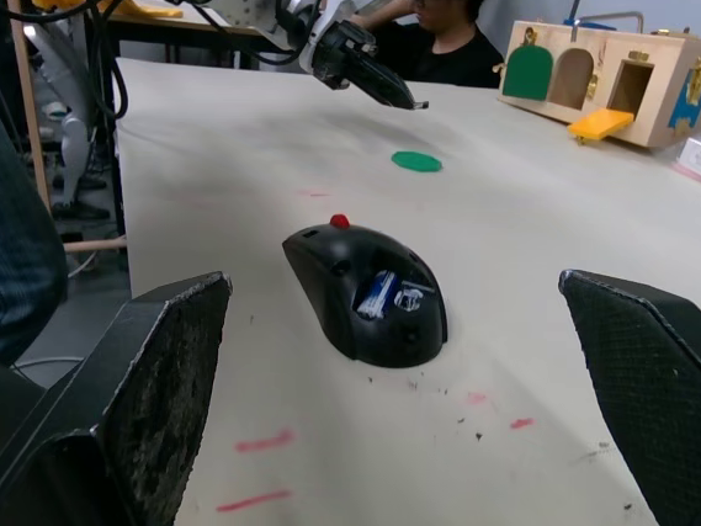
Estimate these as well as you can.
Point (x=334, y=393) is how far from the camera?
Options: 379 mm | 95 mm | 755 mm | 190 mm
190 mm
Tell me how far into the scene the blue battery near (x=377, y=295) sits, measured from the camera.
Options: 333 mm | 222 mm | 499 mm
222 mm
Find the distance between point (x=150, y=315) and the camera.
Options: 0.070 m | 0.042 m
0.070 m
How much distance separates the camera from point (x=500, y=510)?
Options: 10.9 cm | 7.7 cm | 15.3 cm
15.3 cm
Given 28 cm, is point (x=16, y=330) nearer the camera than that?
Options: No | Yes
No
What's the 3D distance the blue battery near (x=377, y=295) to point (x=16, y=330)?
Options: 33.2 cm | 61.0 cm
61.0 cm
